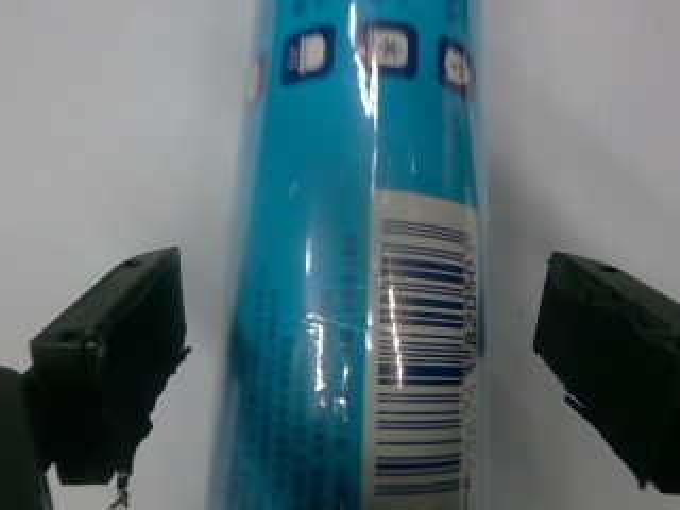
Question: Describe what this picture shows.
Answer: A shiny blue package with printed icons, small text and a barcode is between two black gripper fingers against a pale background.

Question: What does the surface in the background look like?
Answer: It is a plain, smooth, pale grey or white surface.

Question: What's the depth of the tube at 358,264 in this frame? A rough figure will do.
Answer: 82 mm.

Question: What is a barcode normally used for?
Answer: It is scanned to identify a product, for example at a shop checkout.

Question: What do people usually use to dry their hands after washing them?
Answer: A towel

